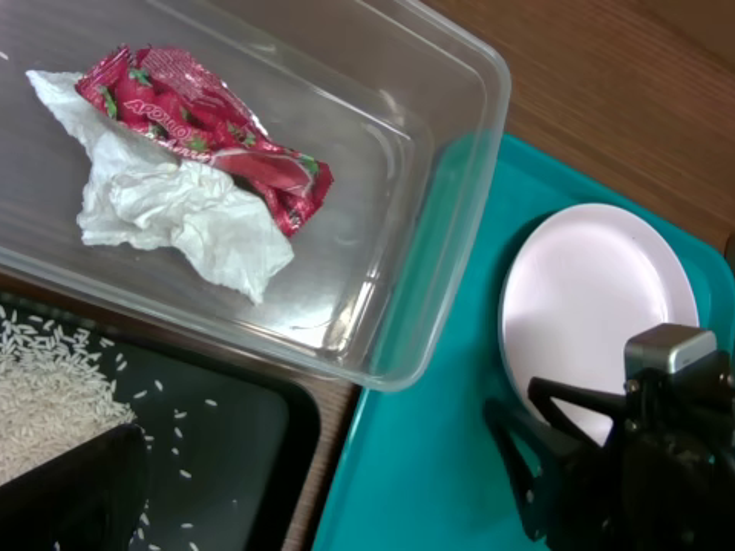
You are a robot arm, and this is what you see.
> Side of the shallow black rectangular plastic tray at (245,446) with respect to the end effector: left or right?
left
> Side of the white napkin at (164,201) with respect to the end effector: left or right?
left
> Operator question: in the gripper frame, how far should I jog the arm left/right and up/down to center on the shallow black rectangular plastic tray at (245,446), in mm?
left 83mm; down 145mm
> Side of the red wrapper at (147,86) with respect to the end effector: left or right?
left
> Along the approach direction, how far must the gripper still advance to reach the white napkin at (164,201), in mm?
approx. 177mm
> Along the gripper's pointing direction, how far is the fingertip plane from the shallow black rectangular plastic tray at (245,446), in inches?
approx. 5.8in
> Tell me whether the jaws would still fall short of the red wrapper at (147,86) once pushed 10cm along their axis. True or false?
true
